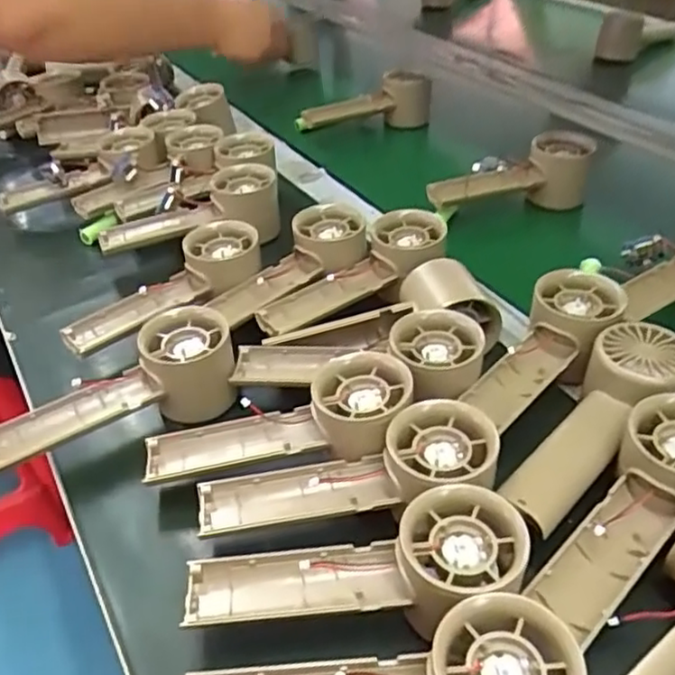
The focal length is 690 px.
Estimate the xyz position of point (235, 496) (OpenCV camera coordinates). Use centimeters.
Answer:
(-5.4, 8.5, 36.6)

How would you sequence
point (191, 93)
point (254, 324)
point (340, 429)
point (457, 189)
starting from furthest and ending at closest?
1. point (191, 93)
2. point (457, 189)
3. point (254, 324)
4. point (340, 429)

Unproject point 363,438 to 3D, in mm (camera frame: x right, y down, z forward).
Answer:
(14, 54, 370)

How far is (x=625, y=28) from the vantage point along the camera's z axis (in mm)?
949

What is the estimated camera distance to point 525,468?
0.36 metres

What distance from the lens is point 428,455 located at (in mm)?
358

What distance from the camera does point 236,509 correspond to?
370 mm

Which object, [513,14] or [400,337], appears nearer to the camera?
[400,337]

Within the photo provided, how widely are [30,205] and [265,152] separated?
23.1 cm

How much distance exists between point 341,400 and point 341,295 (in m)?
0.14

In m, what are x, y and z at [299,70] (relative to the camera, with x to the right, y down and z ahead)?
(-0.054, -0.375, 0.963)

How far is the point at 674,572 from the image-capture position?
1.035ft

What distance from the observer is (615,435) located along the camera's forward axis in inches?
14.59

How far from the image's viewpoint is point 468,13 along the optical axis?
1.44 metres

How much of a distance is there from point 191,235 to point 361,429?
0.24 m

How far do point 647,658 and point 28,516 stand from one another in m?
1.13

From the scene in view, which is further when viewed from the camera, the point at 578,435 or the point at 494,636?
the point at 578,435

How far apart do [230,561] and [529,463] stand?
6.44 inches

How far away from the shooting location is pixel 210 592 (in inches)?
12.95

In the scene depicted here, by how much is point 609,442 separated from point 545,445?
0.03 meters

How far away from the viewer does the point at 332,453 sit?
38.4cm

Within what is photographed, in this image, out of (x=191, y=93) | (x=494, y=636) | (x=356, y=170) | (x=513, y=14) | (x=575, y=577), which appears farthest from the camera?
(x=513, y=14)

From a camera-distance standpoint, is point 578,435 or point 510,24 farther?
point 510,24
